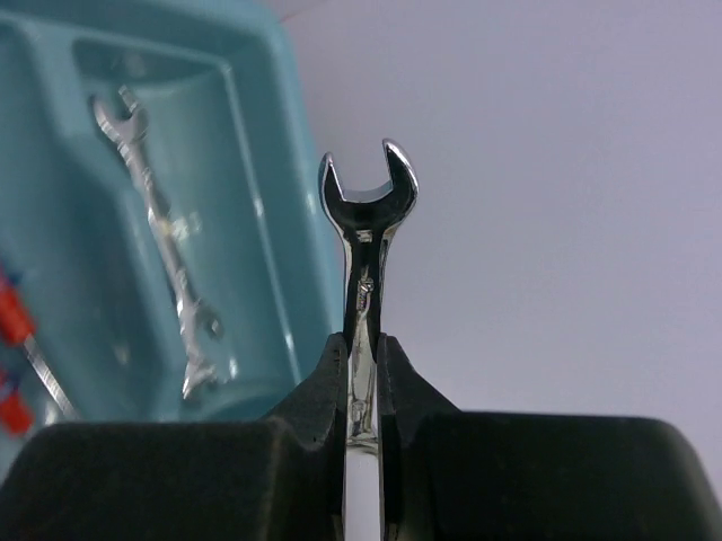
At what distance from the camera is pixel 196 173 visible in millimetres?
308

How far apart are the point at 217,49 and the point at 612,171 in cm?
27.0

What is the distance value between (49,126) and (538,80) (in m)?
0.29

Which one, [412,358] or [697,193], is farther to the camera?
[412,358]

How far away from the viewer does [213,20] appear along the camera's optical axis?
0.25m

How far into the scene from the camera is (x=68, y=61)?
0.21 m

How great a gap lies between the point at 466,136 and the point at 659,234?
14.6 centimetres

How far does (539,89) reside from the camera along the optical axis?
0.978 feet

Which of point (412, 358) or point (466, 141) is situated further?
point (412, 358)

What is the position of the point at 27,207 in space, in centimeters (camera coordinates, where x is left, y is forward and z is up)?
(16.8, 21.8, 3.3)

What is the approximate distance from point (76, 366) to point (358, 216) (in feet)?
0.66

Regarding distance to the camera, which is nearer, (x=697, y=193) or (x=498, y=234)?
(x=697, y=193)

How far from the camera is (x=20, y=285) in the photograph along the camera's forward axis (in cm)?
21.6

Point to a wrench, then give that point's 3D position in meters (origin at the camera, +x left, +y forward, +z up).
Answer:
(367, 203), at (0.000, 0.110, 0.017)

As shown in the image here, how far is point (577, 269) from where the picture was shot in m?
0.32

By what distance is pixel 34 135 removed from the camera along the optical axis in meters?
0.21

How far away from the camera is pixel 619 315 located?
0.31 metres

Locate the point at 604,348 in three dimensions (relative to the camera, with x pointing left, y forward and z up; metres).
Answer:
(-0.175, 0.324, -0.055)
